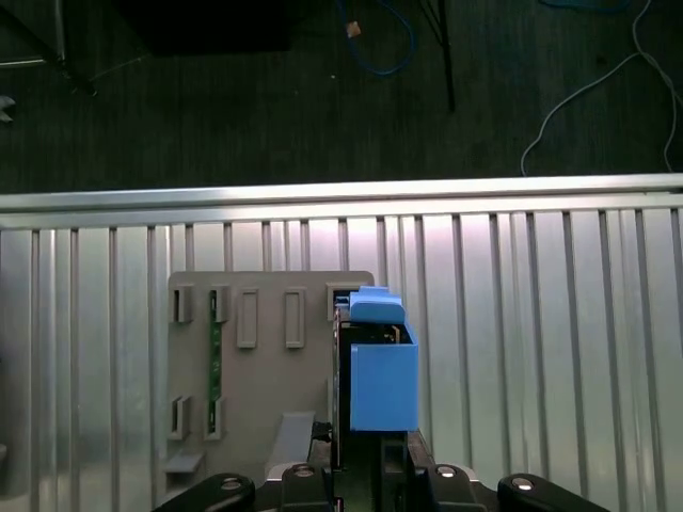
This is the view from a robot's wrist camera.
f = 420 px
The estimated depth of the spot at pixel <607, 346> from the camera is 0.44 m.
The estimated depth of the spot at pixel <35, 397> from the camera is 0.42 m.
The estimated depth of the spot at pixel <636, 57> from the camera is 1.35 m.
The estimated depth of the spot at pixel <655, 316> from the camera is 0.44 m.
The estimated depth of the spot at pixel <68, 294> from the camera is 0.43 m.
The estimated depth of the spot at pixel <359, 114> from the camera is 1.29 m.
